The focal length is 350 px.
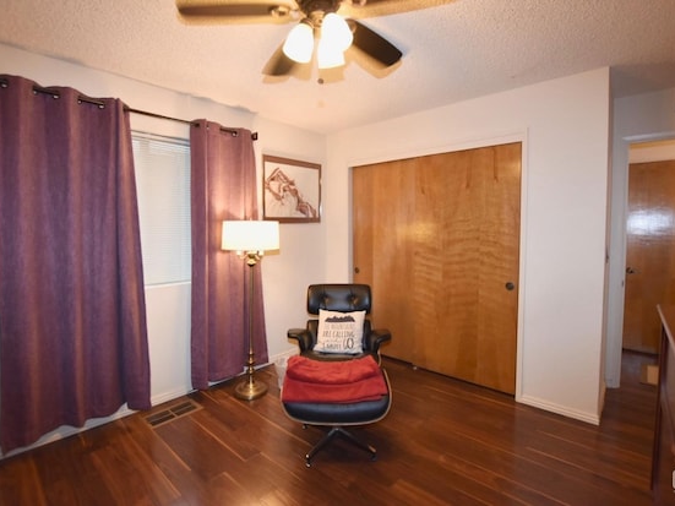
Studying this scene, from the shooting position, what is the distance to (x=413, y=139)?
340 cm

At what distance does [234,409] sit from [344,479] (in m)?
1.12

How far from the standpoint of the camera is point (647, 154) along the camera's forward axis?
12.9 feet

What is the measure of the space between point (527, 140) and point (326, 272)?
2.41 metres

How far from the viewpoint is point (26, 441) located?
6.72ft

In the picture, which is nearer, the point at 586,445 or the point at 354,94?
the point at 586,445

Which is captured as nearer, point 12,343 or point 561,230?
point 12,343

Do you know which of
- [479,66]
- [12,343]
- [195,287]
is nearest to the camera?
[12,343]

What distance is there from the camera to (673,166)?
3763 mm

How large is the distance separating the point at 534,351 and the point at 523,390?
13.5 inches

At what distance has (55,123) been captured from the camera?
84.0 inches

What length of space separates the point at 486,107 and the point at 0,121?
3.36m

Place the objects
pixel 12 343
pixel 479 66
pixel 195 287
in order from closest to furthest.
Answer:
1. pixel 12 343
2. pixel 479 66
3. pixel 195 287

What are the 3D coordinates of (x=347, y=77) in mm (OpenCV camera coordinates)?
(67, -1271, 2530)

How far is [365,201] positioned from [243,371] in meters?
2.16

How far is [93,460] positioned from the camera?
208 centimetres

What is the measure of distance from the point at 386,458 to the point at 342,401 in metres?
0.50

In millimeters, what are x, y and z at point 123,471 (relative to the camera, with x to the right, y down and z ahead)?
(-1248, 1267, 1992)

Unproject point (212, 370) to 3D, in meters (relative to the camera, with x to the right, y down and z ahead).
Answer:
(-1.07, 1.01, 2.96)

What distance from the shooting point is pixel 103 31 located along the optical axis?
74.6 inches

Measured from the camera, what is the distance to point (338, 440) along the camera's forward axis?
2.31 metres

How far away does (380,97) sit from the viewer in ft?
9.58
